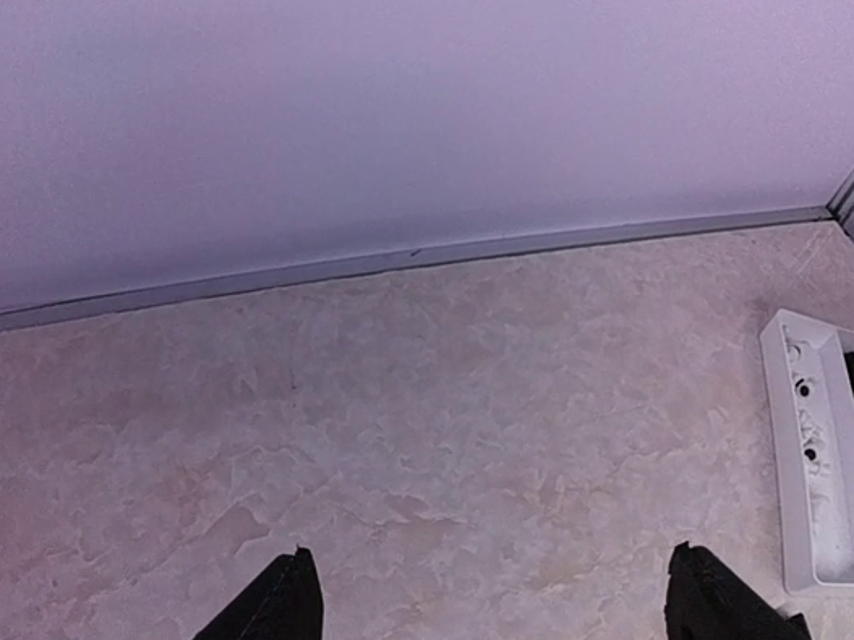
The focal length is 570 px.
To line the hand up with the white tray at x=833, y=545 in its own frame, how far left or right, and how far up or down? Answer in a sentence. To center the white tray at x=833, y=545 on the tool axis, the gripper moves 28.9 cm to the right and 26.5 cm down.
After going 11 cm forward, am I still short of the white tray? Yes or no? yes
